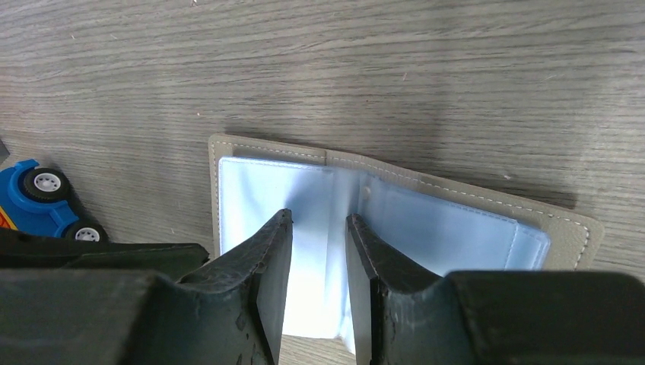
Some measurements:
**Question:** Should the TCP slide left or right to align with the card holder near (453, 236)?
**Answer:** right

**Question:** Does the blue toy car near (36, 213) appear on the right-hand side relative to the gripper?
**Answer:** nope

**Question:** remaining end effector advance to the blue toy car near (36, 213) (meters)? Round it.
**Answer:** 0.05 m

